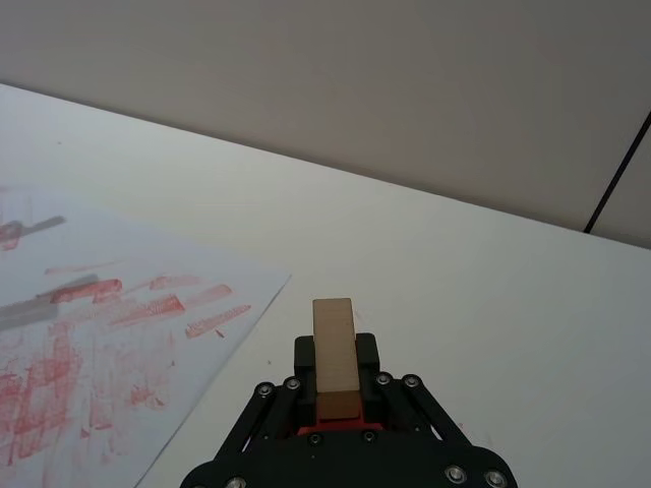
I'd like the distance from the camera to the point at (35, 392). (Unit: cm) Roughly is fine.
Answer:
Around 21 centimetres.
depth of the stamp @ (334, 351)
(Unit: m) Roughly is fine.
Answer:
Around 0.16 metres.
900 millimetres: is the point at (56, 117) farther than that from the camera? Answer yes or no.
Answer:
No.
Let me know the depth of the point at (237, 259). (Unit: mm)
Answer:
Around 301 millimetres.
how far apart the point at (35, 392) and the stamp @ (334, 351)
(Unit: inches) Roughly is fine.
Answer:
Around 7 inches.
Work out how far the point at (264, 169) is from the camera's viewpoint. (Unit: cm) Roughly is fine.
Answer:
Around 40 centimetres.
